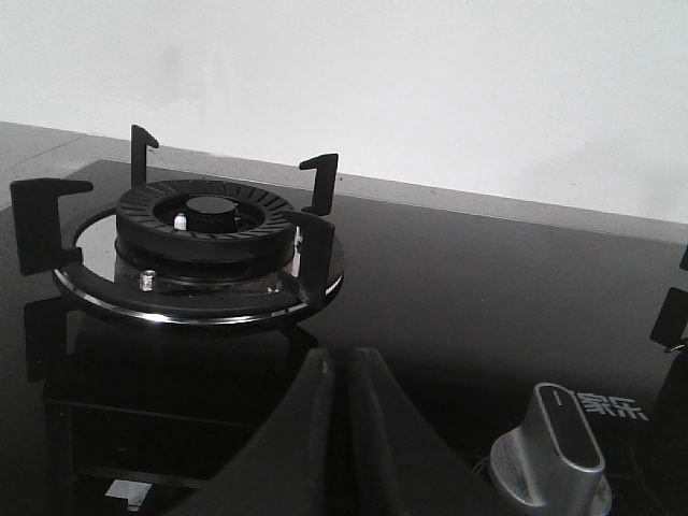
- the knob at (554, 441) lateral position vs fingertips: right 0.07 metres
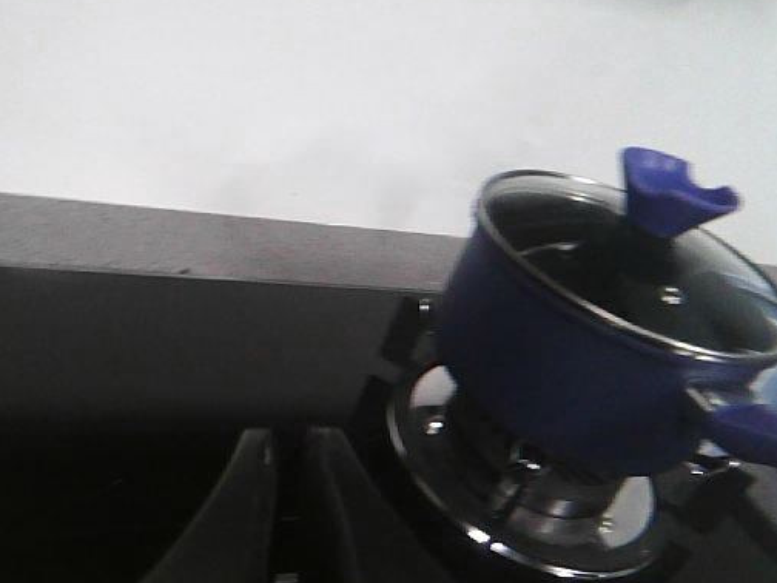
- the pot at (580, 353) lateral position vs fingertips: right 0.13 metres
